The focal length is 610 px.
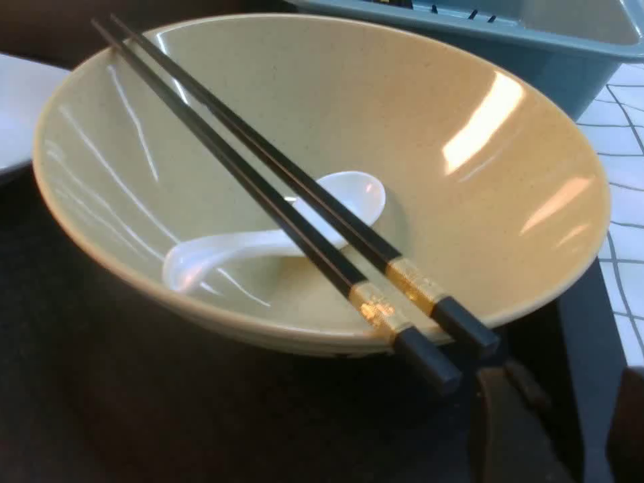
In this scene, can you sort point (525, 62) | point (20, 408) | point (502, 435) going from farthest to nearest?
point (525, 62) > point (20, 408) > point (502, 435)

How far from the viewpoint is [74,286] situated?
271mm

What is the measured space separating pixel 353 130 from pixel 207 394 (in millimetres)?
150

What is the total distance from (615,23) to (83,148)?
32.1cm

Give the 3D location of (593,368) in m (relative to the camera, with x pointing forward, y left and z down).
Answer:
(0.230, -0.103, 0.048)

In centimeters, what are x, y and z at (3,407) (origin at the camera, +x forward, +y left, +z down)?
(22.8, 11.8, 6.2)

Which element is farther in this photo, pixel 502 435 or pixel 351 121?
pixel 351 121

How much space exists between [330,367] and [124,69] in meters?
0.15

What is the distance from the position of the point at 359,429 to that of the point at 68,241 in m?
0.16

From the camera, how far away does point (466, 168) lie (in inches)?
10.97

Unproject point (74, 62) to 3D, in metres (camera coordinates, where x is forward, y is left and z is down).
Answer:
(0.383, 0.154, -0.112)

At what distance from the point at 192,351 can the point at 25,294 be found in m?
0.08

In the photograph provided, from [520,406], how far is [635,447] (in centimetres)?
3.1

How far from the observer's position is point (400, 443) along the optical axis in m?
0.23

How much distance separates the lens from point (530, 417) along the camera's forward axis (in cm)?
9.6

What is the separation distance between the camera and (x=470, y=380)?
24.7 cm

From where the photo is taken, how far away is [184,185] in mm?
266

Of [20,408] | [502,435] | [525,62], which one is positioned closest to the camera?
[502,435]

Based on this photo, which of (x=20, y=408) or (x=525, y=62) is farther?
(x=525, y=62)

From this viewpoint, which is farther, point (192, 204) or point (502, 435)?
point (192, 204)

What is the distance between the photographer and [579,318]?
248 mm

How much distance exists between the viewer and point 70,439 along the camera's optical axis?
0.720ft

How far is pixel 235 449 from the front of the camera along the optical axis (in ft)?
0.72
